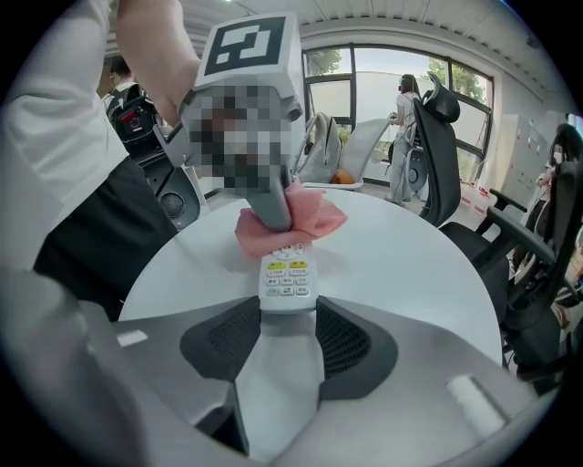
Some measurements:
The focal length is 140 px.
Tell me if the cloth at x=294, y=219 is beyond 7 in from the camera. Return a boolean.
False
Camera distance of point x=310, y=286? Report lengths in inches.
Somewhere near 4.3 in.
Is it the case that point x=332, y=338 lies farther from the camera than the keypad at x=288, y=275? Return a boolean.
False
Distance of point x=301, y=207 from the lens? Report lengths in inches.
Somewhere near 5.0 in.
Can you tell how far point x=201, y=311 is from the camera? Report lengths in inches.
The depth is 2.7 in.
